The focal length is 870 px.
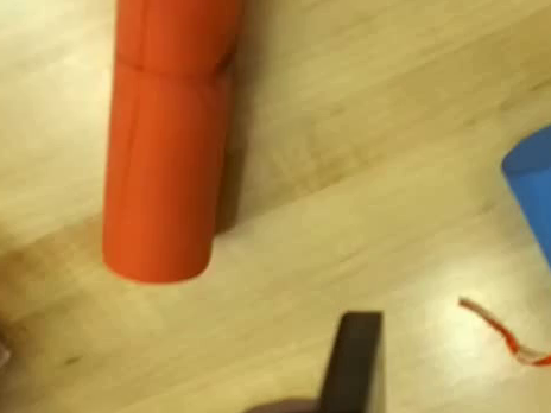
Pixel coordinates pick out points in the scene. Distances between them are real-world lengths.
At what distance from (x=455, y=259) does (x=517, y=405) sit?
0.074 m

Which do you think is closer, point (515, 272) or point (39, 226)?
point (515, 272)

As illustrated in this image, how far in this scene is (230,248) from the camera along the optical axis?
0.350 m

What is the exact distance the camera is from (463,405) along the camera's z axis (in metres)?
0.358

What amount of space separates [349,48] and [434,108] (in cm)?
3.6

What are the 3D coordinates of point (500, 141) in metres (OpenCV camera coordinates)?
(0.081, -0.024, 0.310)

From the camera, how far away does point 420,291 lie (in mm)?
340

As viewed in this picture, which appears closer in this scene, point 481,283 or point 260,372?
point 481,283

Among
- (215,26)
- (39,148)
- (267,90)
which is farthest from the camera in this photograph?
(39,148)

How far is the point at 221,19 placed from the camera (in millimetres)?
288

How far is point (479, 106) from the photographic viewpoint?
0.307m

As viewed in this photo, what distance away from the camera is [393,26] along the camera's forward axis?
0.303 metres

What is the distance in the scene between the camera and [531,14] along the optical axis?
0.291 m

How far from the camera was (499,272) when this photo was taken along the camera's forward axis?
12.99 inches

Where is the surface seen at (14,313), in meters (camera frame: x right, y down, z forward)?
(-0.102, 0.044, 0.381)

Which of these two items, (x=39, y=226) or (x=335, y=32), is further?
(x=39, y=226)

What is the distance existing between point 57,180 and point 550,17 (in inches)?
7.55

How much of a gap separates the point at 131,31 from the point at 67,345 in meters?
0.154

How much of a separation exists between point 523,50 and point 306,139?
85 mm

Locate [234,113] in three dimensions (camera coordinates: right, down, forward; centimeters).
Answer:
(-1.4, -3.3, 32.8)

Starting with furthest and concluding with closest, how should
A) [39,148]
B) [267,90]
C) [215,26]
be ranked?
[39,148], [267,90], [215,26]

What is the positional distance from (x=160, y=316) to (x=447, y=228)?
123mm

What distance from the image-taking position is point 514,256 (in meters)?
0.326
